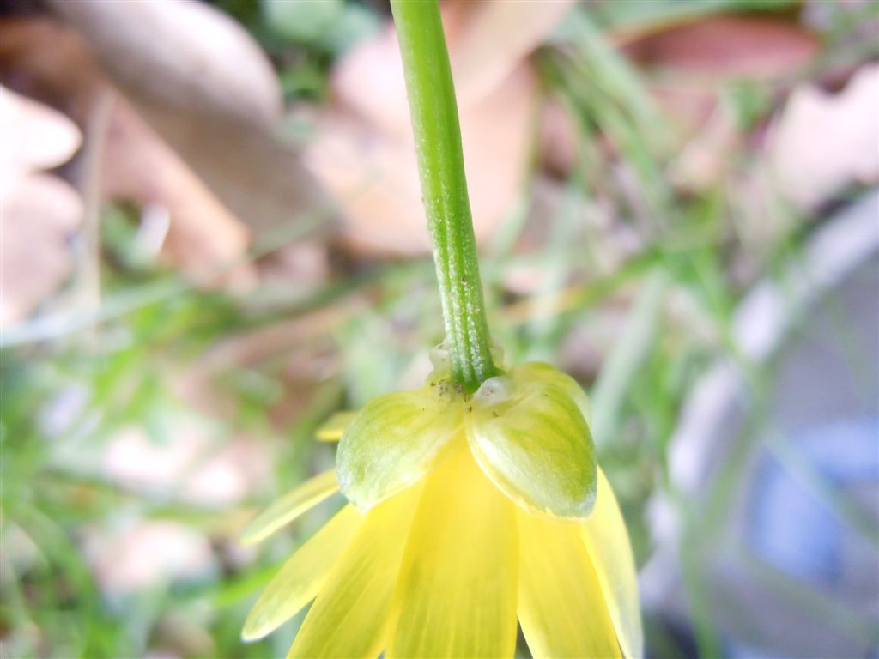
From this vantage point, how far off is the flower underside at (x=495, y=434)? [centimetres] 4.8
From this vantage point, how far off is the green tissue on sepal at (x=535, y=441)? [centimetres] 4.8
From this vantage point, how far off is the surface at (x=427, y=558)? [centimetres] 4.9
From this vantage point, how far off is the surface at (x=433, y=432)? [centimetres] 4.9
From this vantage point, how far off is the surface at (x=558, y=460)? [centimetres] 4.8
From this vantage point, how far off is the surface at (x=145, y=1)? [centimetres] 5.6
